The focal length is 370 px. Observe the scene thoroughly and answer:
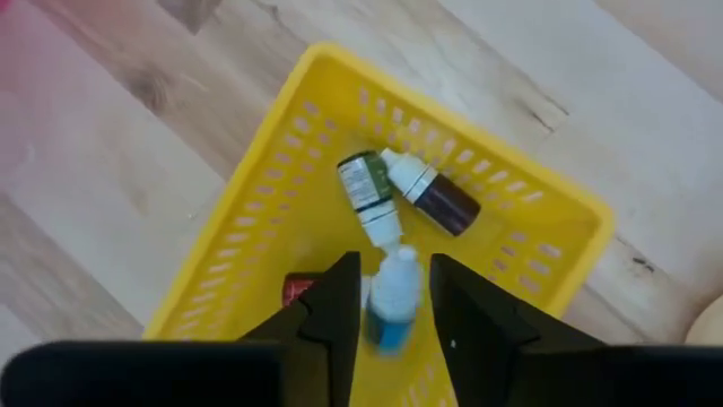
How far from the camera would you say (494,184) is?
0.456 ft

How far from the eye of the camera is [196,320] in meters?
0.149

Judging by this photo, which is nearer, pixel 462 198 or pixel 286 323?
pixel 286 323

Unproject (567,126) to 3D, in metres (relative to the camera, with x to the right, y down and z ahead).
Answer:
(0.094, -0.037, 0.167)

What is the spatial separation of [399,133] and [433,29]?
63 mm

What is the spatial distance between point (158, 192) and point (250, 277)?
68 millimetres

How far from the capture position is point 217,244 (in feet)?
0.432

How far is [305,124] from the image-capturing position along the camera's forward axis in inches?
5.40

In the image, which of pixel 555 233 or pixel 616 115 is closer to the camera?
pixel 555 233

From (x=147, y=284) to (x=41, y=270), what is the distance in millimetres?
61

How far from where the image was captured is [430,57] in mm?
172

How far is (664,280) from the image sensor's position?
0.166 meters

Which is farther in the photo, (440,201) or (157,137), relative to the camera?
(157,137)

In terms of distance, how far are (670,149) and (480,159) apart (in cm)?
10.5

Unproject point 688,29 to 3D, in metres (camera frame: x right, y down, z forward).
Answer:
(0.144, -0.078, 0.161)

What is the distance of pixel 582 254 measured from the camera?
0.373 ft

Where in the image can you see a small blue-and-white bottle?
(393,304)

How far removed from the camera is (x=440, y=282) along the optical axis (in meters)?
0.094
